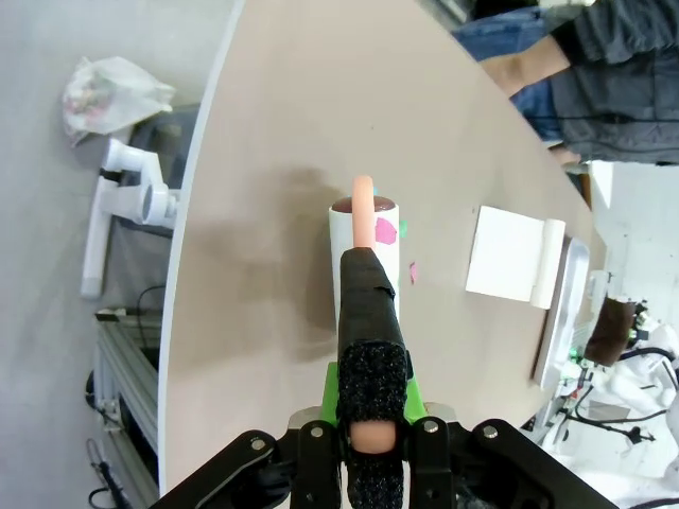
please estimate depth for point (368, 453)
A rough figure will do. around 102mm
please estimate depth for point (188, 215)
A rough figure will do. around 197mm
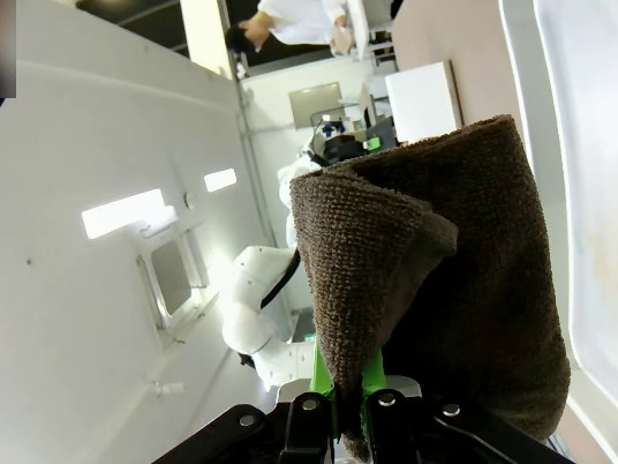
please estimate depth for point (529, 141)
A rough figure will do. around 301mm
please estimate depth for point (91, 302)
A rough figure will do. around 2199mm
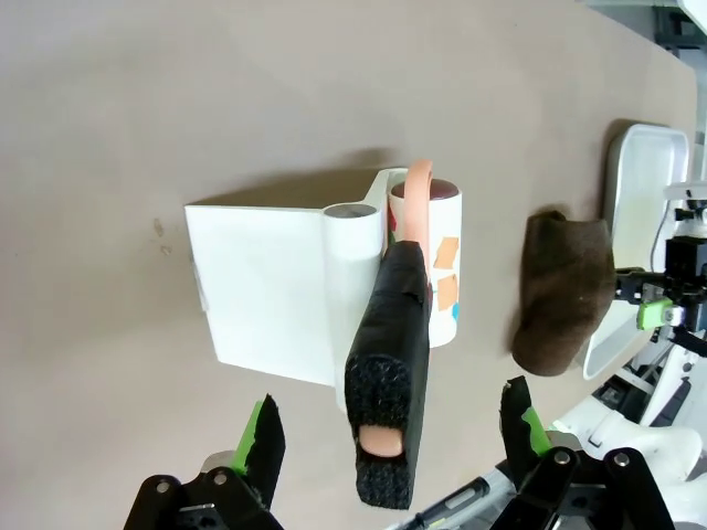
please estimate depth for point (551, 324)
A rough figure will do. around 368mm
please estimate depth for point (559, 265)
A rough figure will do. around 347mm
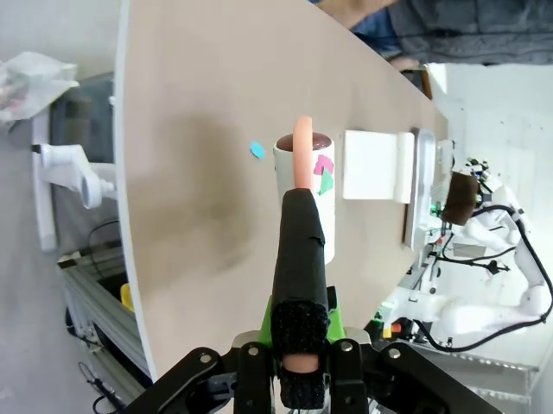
please estimate depth for point (435, 306)
A rough figure will do. around 1036mm
please estimate depth for point (262, 255)
A rough figure will do. around 327mm
